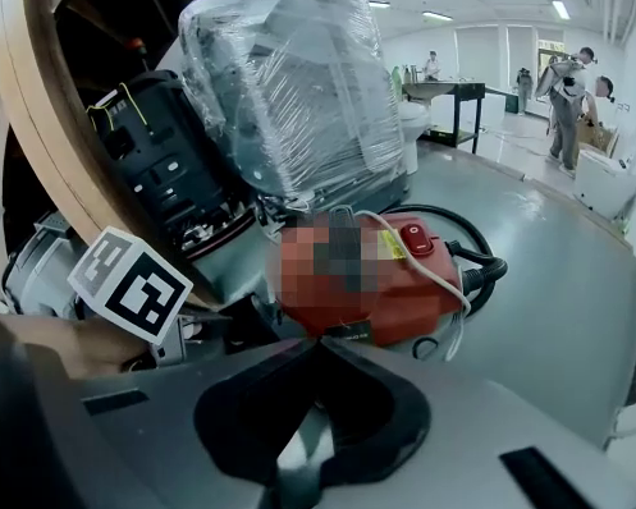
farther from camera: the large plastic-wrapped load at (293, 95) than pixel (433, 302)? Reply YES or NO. YES.
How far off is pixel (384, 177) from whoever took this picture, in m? Approximately 0.797 meters.
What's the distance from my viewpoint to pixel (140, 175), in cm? Approximately 73.0 centimeters.
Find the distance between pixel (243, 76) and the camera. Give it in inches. Approximately 15.4 inches.
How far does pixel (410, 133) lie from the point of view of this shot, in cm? Approximately 93.9 centimeters.
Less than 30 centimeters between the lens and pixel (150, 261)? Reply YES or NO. YES.
